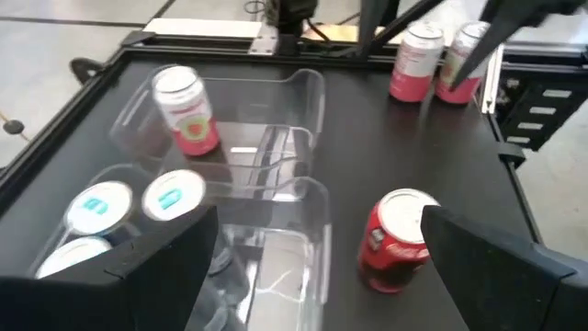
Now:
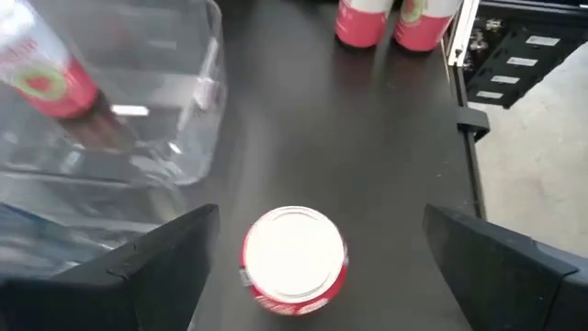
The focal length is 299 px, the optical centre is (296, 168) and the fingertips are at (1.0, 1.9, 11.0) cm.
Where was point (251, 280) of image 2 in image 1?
[387, 232]
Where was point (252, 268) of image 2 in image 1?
[386, 224]
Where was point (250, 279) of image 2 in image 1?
[386, 232]
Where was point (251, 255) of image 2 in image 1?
[385, 215]
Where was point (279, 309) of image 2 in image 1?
[406, 252]
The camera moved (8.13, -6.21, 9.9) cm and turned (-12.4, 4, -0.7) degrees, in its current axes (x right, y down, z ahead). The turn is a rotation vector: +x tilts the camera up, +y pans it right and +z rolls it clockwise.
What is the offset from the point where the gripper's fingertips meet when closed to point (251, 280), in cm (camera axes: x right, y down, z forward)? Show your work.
In image 1: (387, 232)
Lens distortion: small
Corrected for the turn = (387, 232) rotated by (12.4, -4, 0.7) degrees = (362, 167)
Parallax in y = 167 - 280 = -113 px
Pixels from centre = 167 - 168 = -1 px
Depth = (focal length * move down - pixels from centre * move ahead) / parallax = (299 * (-6.21) - (-1) * 9.9) / (-113) = (-1856.79 - (-9.9)) / (-113) = -1846.89 / (-113) = 16.3 cm
Right of the camera = (x - centre x) * depth / focal length = (251 - 296) * 16.3 / 299 = -2.5 cm
Down from the camera = (y - centre y) * depth / focal length = (280 - 168) * 16.3 / 299 = 6.1 cm
Offset = (right, down, depth) - fingertips = (-2.5, 6.1, 16.3) - (1.0, 1.9, 11.0) = (-3.5, 4.2, 5.3) cm
Between the fingers? no
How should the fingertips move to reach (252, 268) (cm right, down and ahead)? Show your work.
In image 1: (386, 224)
Lens distortion: small
Corrected for the turn = (386, 224) rotated by (12.4, -4, 0.7) degrees = (362, 159)
Parallax in x = 362 - 252 = 110 px
Pixels from centre = 362 - 296 = 66 px
Depth = (focal length * move right - pixels from centre * move ahead) / parallax = (299 * 8.13 - 66 * 9.9) / 110 = (2430.87 - 653.4) / 110 = 1777.47 / 110 = 16.2 cm
Right of the camera = (x - centre x) * depth / focal length = (252 - 296) * 16.2 / 299 = -2.4 cm
Down from the camera = (y - centre y) * depth / focal length = (268 - 168) * 16.2 / 299 = 5.4 cm
Offset = (right, down, depth) - fingertips = (-2.4, 5.4, 16.2) - (1.0, 1.9, 11.0) = (-3.4, 3.5, 5.2) cm
Between the fingers? no
